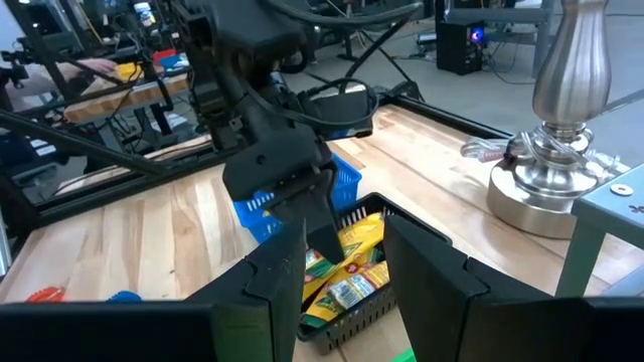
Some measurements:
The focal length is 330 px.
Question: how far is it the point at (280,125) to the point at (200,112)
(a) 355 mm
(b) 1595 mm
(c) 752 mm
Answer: a

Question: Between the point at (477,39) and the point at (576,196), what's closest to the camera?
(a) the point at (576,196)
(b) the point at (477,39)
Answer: a

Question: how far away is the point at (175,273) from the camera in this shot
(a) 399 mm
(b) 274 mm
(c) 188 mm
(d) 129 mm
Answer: a

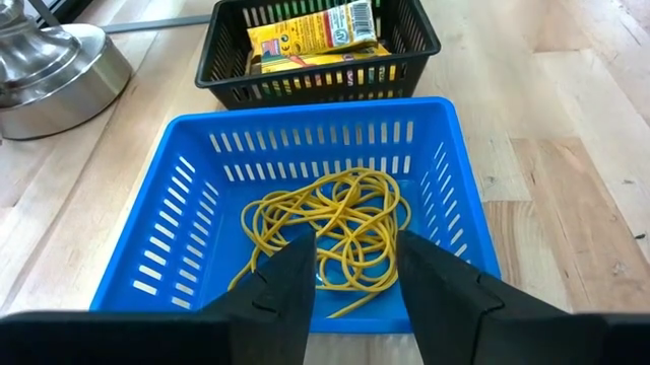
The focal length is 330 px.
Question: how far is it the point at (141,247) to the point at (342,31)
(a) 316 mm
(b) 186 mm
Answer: b

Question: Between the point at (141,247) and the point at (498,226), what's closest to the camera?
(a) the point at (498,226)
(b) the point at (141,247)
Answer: b

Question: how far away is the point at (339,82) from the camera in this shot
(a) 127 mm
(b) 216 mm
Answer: b

